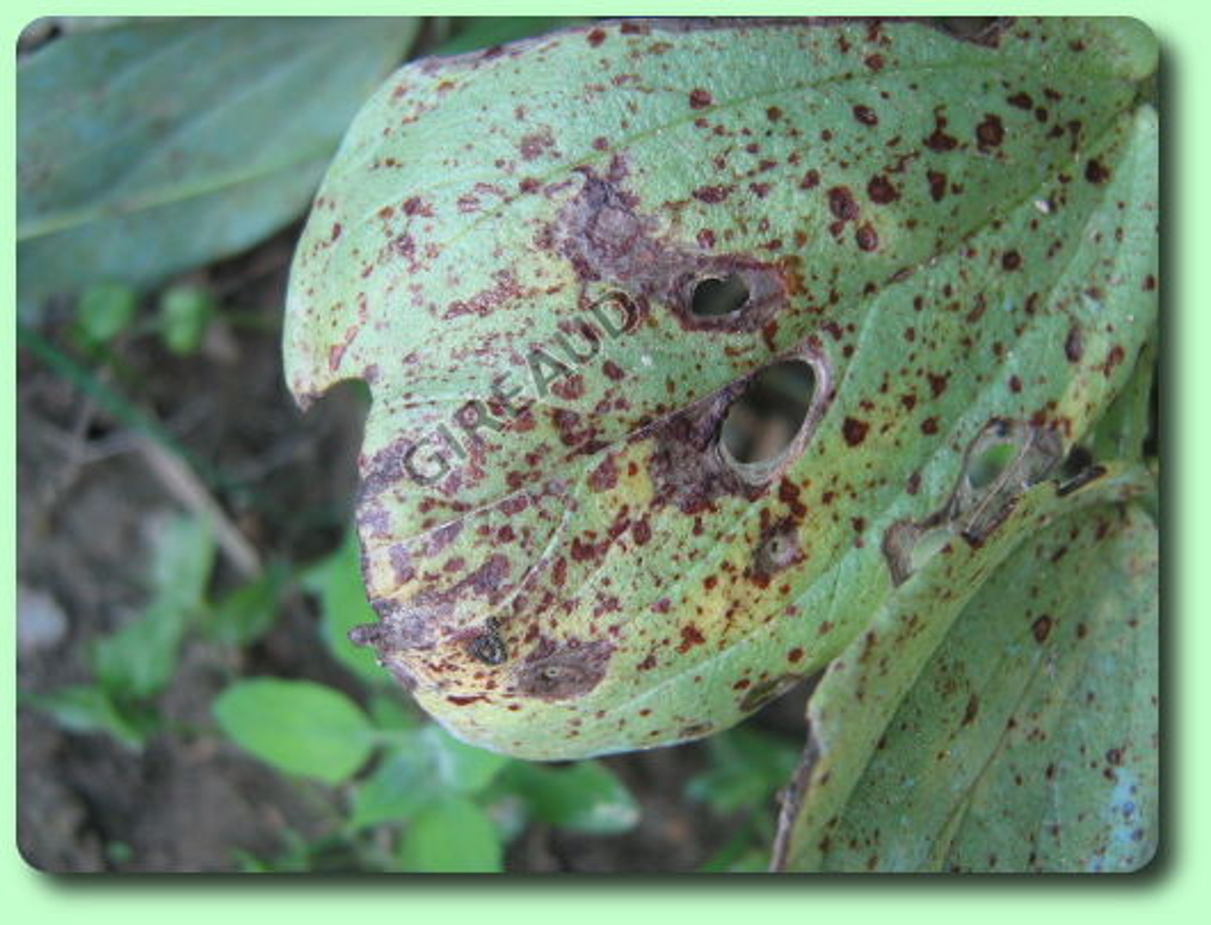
How far away does the dark brown lesion at column 656, row 259 sit from the point where this was shot? Answer in a sentence.
The depth of the dark brown lesion at column 656, row 259 is 0.154 m.

Depth reading at the green leaf at column 695, row 416? Answer in a sentence.
The green leaf at column 695, row 416 has a depth from the camera of 0.156 m.

From this vantage point, how far off is the brown spot on leaf at column 565, row 670? Answer in a sentence.
In this image, the depth of the brown spot on leaf at column 565, row 670 is roughly 0.156 m.

